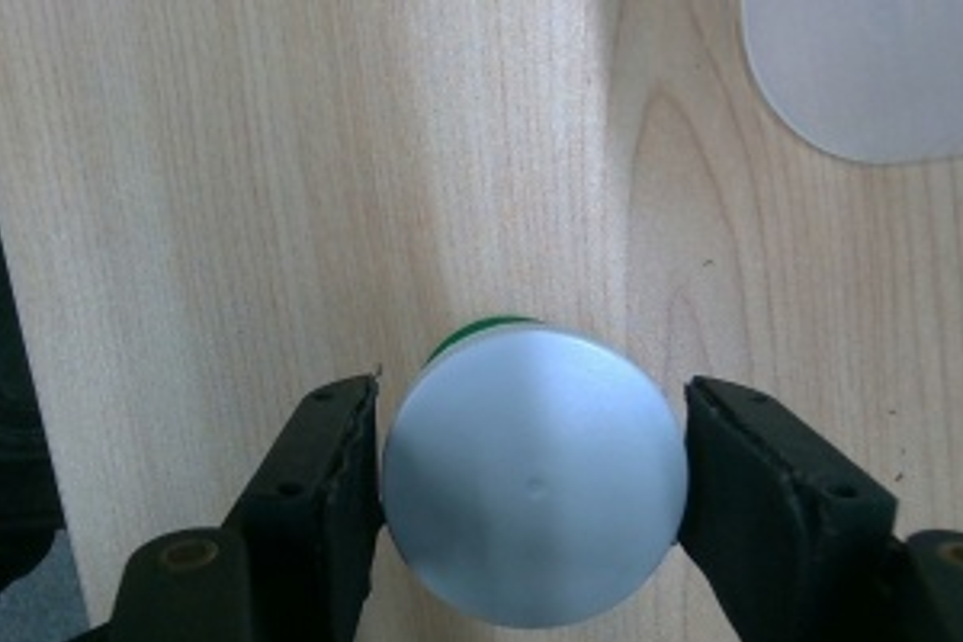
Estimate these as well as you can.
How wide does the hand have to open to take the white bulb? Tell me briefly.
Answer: The breadth of the white bulb is about 3.7 cm.
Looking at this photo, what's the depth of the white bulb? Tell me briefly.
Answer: The range from the camera to the white bulb is 8.3 cm.
